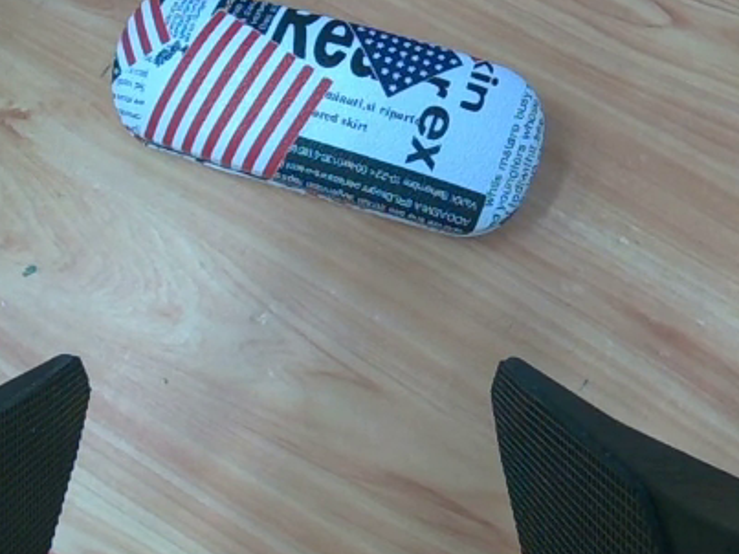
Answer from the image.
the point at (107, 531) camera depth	0.29 m
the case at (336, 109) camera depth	0.27 m
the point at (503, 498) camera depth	0.28 m
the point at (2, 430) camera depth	0.11 m
